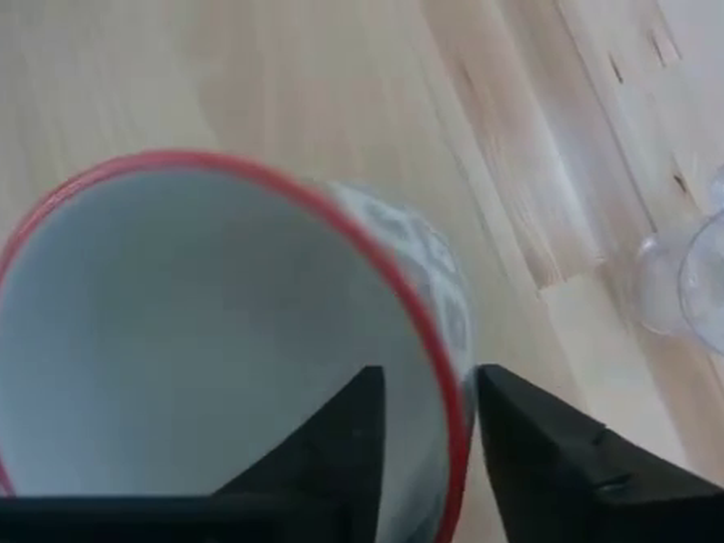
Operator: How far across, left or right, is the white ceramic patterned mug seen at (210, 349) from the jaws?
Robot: 5.2 centimetres to the left
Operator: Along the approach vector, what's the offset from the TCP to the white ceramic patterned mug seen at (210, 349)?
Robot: About 2.1 centimetres
